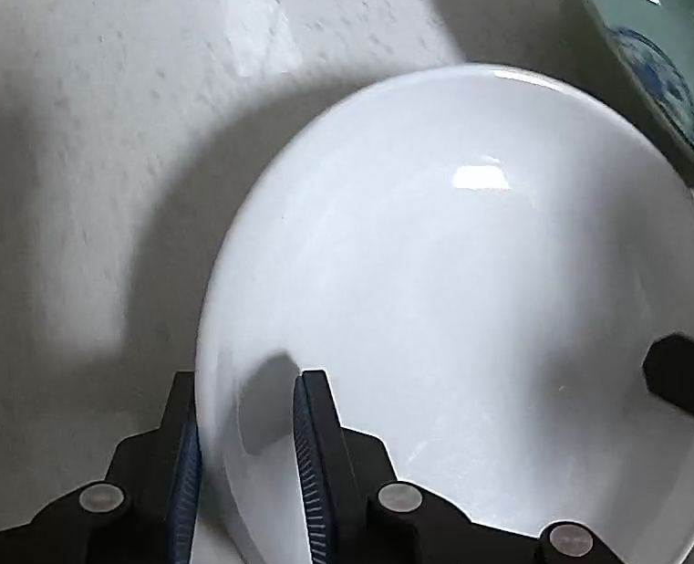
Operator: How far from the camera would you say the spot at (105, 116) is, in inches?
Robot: About 5.4 in.
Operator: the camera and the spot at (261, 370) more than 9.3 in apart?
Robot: no
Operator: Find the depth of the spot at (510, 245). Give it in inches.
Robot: Somewhere near 6.7 in.
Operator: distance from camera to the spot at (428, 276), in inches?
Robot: Estimated at 6.4 in.
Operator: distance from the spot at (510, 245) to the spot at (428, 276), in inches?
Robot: Best guess: 1.2 in.
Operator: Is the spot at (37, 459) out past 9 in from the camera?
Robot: no
